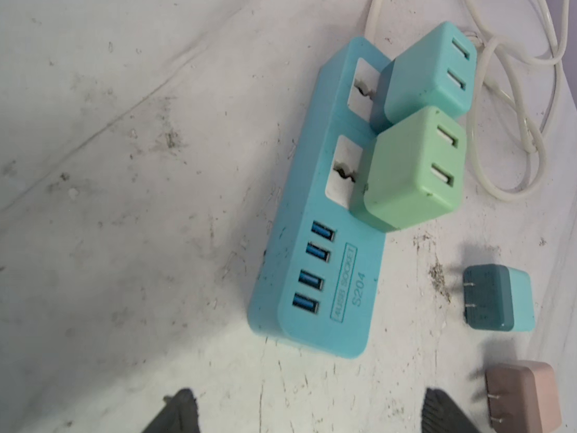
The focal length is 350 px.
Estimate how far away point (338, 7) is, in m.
0.24
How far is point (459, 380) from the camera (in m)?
0.23
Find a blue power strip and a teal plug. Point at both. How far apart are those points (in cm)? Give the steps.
Blue power strip: pixel (316, 286), depth ≈ 15.6 cm
Teal plug: pixel (496, 286), depth ≈ 23.5 cm
Gap across the image ≈ 12.2 cm
Depth gap = 23.5 − 15.6 = 7.9 cm
Distance = √(gap across the image² + depth gap²) = √(12.2² + 7.9²) = 14.5 cm
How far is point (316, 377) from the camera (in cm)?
17.8
